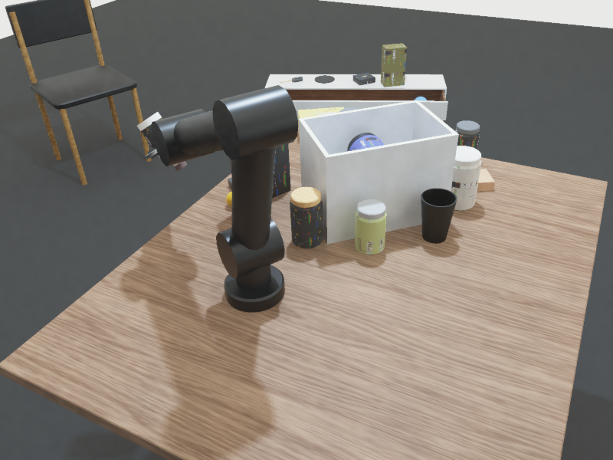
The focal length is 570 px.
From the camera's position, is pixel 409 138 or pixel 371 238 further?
pixel 409 138

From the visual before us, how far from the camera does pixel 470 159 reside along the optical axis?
1.295 metres

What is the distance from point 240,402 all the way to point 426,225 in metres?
0.568

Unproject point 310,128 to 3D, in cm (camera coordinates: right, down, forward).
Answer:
(1.0, -23.7, 132.0)

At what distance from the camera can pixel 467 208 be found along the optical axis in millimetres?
1362

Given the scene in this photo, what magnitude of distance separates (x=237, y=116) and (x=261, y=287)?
0.399m

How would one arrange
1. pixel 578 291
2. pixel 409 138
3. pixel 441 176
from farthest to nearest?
pixel 409 138 > pixel 441 176 > pixel 578 291

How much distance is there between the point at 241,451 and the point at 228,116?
50.0 cm

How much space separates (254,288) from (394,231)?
0.388 m

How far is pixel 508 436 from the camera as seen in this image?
865mm

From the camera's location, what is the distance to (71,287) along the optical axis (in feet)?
7.681

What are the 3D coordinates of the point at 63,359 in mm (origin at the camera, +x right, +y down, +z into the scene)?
(-439, 233, 1021)

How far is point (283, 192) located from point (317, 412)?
2.219 feet

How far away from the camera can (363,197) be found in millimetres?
1234

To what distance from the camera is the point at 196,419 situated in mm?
907

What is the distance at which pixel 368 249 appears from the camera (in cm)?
122.5

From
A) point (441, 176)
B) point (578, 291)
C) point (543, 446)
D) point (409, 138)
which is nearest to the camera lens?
point (543, 446)

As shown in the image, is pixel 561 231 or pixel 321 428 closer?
pixel 321 428

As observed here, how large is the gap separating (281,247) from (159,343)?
0.938 ft

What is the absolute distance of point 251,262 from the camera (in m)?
1.040

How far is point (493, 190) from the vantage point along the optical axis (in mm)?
1441

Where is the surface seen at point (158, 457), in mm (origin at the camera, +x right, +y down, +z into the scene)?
(-444, 680, 1694)
